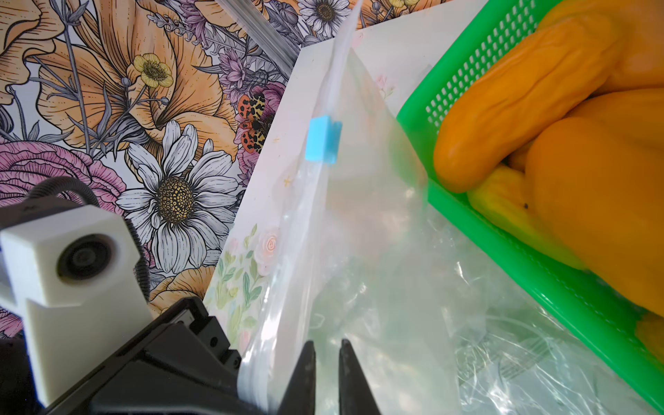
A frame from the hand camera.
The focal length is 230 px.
Operator: Say the depth of pixel [73, 145].
a: 179 cm
b: 42 cm
c: 86 cm
d: 370 cm
Robot: b
Operator: How far is pixel [173, 198] from pixel [426, 122]?
a: 33 cm
b: 54 cm
Robot: b
Operator: Along the viewing direction, how far away is pixel [342, 363]?
a: 8 cm
b: 4 cm
c: 2 cm
d: 17 cm
Robot: a
Operator: I'd like the distance from the camera to pixel [71, 267].
a: 43 cm
b: 92 cm
c: 10 cm
d: 21 cm
Robot: c
Operator: Tell me the distance between pixel [163, 98] and pixel [71, 267].
a: 74 cm
b: 108 cm
c: 36 cm
d: 52 cm
Robot: d
